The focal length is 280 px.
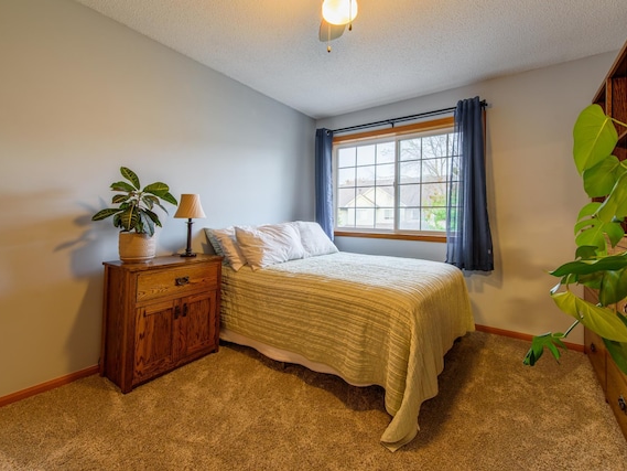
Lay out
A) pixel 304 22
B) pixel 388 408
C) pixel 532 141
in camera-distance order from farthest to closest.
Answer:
pixel 532 141 → pixel 304 22 → pixel 388 408

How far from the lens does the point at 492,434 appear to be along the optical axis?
1.43 metres

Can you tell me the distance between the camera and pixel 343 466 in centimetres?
127

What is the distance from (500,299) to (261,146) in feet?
9.79

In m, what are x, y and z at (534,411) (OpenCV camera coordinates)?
(1.29, 1.02, 1.59)

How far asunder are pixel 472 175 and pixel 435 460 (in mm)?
2343

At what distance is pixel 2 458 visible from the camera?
4.46 ft

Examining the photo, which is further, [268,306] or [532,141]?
[532,141]

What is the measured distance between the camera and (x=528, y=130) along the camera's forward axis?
2.55 meters

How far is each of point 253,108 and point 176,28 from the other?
1.05 m

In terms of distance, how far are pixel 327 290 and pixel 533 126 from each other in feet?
8.08

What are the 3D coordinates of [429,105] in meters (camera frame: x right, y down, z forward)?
(1.28, -1.42, 3.05)

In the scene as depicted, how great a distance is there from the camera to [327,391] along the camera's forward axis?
6.05 feet

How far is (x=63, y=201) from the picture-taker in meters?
1.94

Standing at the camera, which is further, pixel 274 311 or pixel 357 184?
pixel 357 184

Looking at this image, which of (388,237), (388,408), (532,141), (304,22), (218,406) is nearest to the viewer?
(388,408)

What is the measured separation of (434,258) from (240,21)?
2.75 m

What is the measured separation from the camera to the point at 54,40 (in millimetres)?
1891

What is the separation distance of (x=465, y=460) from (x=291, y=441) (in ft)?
2.70

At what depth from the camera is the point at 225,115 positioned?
288 cm

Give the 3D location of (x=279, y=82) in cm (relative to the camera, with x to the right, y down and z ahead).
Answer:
(-34, -158, 295)

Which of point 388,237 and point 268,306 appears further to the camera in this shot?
point 388,237

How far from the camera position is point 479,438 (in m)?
1.40
